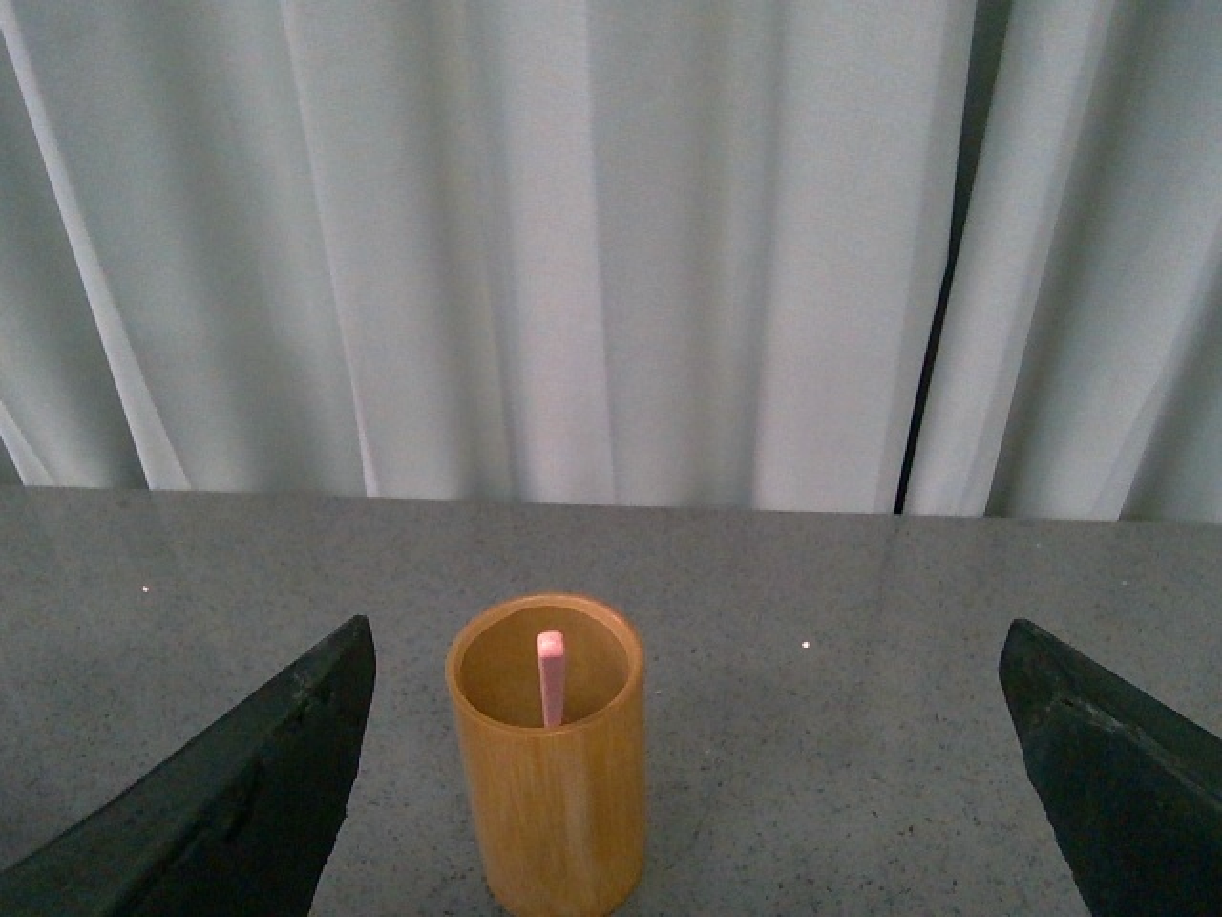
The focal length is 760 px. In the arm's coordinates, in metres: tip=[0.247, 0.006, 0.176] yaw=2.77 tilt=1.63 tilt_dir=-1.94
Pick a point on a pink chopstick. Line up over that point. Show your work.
Pink chopstick: at (550, 677)
Where the gripper would land: below the picture
Error right in the picture: about -0.029 m
Error up in the picture: about 0.093 m
Picture right, in the arm's axes = (cos(yaw), sin(yaw)) = (cos(2.77), sin(2.77)) = (-0.932, 0.363)
Picture up, in the arm's axes = (-sin(yaw), cos(yaw)) = (-0.363, -0.932)
Move = error right * picture right + error up * picture up = -0.029 * (-0.932, 0.363) + 0.093 * (-0.363, -0.932) = (-0.007, -0.097) m
Goal = tip + move = (0.247, 0.006) + (-0.007, -0.097) = (0.240, -0.091) m
Length of the move = sqrt((-0.007)^2 + (-0.097)^2) = 0.097 m
Lined up to begin with (within 0.02 m)? 0.097 >= 0.02, so no
